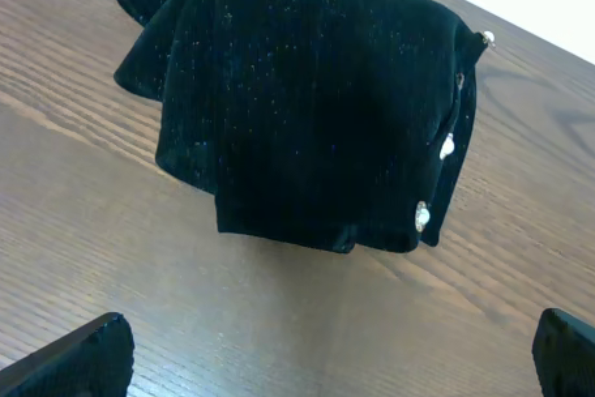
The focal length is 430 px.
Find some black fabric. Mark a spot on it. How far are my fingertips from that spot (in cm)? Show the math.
Where the fingertips would meet: pixel (321, 332), depth ≈ 9.5 cm
Black fabric: pixel (300, 62), depth ≈ 36.3 cm
Ahead = object depth − fingertip depth = 36.3 − 9.5 = 26.8 cm
Right of the fingertips ≈ -2.0 cm
Down from the fingertips ≈ -13.6 cm
Straight-line distance = √(ahead² + right² + down²) = √(26.8² + (-2.0)² + (-13.6)²) = 30.1 cm
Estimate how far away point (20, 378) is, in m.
0.064
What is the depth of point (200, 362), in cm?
32.3
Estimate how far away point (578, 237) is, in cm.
43.6
